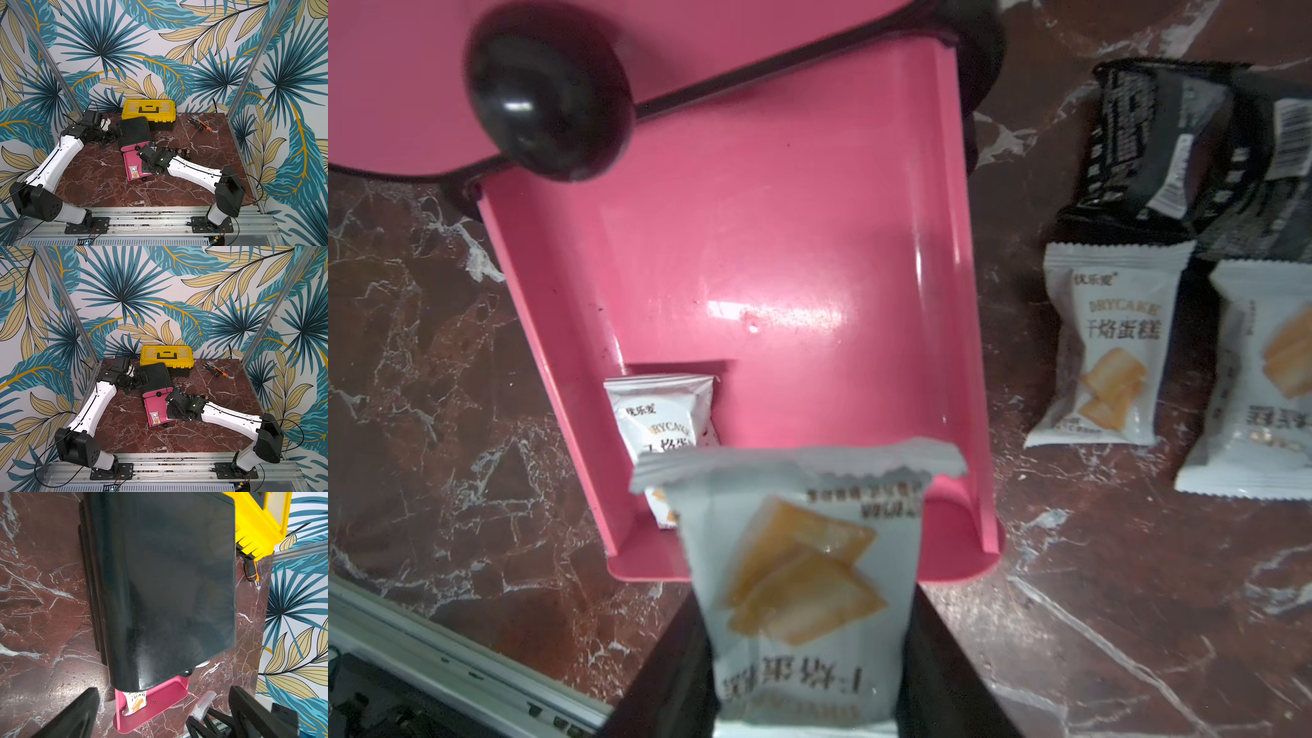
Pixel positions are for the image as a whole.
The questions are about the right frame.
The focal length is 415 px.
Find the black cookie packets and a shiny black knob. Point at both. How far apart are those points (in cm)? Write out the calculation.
Black cookie packets: at (1149, 142), depth ≈ 15.8 cm
Shiny black knob: at (549, 96), depth ≈ 7.8 cm
Difference across the image ≈ 18.3 cm
Depth difference = 15.8 - 7.8 = 8.0 cm
Total distance = √(difference across the image² + depth difference²) = √(18.3² + 8.0²) = 20.0 cm
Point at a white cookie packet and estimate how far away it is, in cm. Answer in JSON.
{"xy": [797, 562], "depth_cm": 7.2}
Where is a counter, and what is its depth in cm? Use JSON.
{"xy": [1118, 607], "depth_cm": 18.8}
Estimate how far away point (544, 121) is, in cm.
8.0
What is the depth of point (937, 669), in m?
0.068
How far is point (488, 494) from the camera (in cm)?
29.3
